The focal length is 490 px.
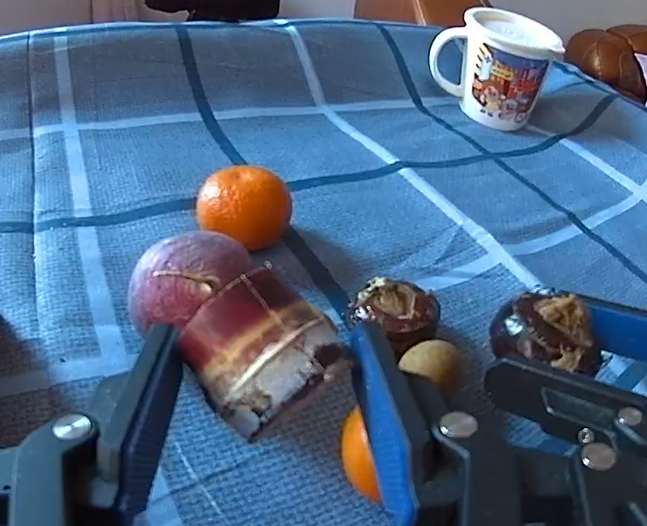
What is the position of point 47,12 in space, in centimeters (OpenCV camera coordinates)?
(-113.5, -103.4, 158.3)

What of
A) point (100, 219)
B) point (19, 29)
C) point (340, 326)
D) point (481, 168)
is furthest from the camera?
point (19, 29)

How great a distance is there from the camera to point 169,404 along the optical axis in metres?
0.103

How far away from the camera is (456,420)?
8.5 cm

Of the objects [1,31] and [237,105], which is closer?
[237,105]

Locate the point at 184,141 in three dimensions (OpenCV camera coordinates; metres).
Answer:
(-0.096, -0.084, 0.320)

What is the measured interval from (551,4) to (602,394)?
2758 mm

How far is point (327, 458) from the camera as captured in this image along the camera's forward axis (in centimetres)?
16.4

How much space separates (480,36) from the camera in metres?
0.387

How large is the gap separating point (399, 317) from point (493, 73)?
0.306 meters

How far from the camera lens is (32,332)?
7.03 inches

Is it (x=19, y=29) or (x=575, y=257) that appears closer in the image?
(x=575, y=257)

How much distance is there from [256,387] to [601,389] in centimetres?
9.3

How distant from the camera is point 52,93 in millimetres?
308

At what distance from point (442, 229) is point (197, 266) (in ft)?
0.548

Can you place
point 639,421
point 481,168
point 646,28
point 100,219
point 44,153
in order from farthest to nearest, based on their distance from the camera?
point 646,28 > point 481,168 > point 44,153 > point 100,219 > point 639,421

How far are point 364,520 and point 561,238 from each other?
234 mm

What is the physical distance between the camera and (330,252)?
255mm

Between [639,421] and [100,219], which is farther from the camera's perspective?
[100,219]

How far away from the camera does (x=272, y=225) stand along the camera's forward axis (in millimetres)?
236

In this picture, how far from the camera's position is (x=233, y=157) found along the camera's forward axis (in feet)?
1.036

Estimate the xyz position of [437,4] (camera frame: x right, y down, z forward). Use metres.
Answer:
(0.347, -0.727, 1.226)

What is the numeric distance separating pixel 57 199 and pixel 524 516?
0.898 feet
